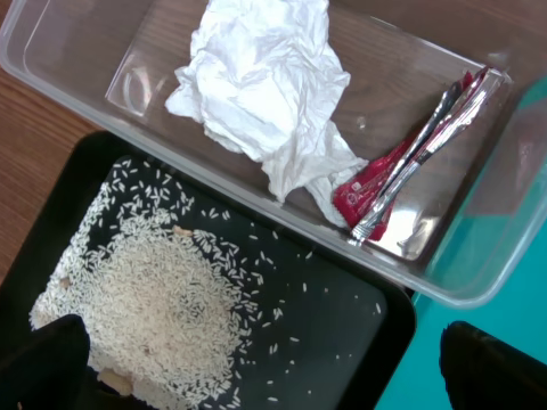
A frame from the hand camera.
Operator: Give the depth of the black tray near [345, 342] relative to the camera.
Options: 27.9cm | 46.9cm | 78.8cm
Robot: 27.9cm
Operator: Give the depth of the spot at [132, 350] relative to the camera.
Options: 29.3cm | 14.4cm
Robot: 29.3cm
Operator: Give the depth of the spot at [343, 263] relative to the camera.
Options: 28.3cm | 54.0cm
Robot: 28.3cm
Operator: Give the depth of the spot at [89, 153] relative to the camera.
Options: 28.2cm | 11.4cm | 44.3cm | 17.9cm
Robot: 28.2cm
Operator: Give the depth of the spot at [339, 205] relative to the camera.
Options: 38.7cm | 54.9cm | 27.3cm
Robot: 27.3cm
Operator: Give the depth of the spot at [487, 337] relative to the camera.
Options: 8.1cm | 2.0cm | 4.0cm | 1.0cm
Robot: 8.1cm
